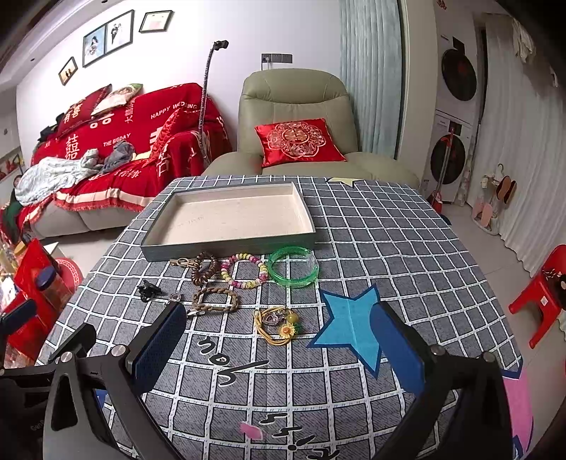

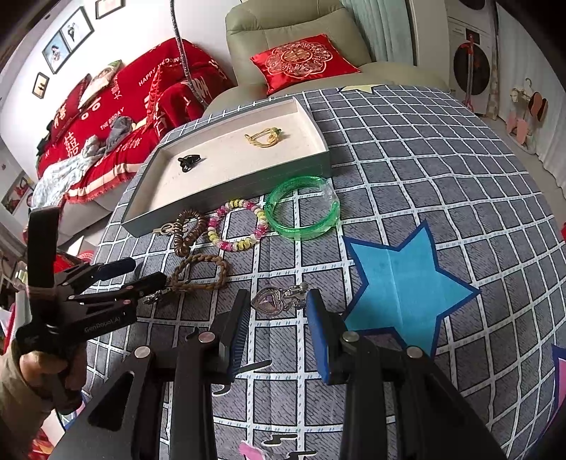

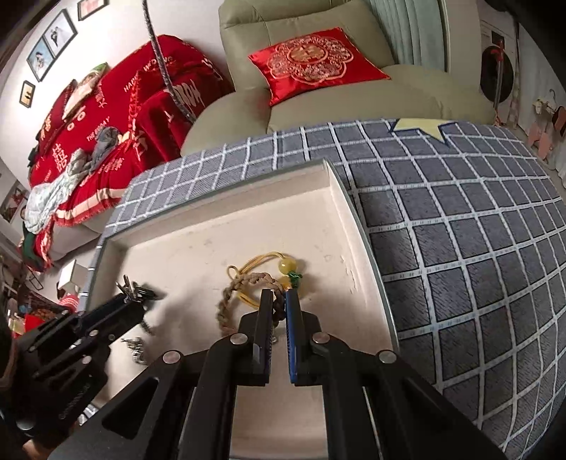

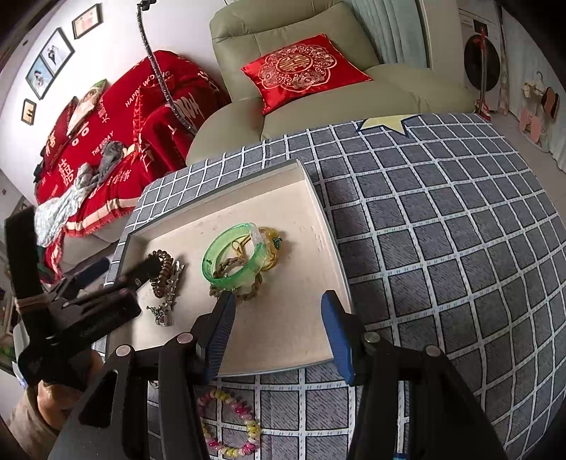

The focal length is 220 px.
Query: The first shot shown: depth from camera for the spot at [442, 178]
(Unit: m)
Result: 1.265 meters.
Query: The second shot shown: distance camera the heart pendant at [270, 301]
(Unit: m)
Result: 0.173 meters.
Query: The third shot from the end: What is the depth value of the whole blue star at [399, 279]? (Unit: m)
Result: 0.153 meters.
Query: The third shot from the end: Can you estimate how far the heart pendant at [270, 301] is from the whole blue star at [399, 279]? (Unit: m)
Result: 0.107 meters.
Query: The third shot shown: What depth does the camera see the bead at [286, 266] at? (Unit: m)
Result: 0.154 meters.
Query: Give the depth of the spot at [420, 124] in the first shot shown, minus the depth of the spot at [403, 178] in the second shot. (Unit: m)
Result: 0.795 meters.
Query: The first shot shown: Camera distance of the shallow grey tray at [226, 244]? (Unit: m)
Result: 0.323 meters.
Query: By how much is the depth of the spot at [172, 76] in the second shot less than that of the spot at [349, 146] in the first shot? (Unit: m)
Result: 0.482 meters.
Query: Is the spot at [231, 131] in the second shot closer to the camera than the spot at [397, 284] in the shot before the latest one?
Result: Nope.
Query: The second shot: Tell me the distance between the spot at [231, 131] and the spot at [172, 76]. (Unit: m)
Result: 0.901 meters.
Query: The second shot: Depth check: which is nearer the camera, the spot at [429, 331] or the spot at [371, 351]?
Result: The spot at [371, 351].
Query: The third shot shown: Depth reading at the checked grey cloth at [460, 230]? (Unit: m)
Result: 0.138 meters.
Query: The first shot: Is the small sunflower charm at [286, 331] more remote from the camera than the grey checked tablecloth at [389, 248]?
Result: Nope.
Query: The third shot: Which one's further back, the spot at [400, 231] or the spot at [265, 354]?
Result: The spot at [400, 231].
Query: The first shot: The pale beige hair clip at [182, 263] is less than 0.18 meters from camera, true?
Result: Nope.
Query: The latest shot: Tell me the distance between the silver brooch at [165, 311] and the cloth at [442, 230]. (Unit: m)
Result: 0.314 meters.
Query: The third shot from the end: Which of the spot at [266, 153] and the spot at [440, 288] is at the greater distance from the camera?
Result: The spot at [266, 153].
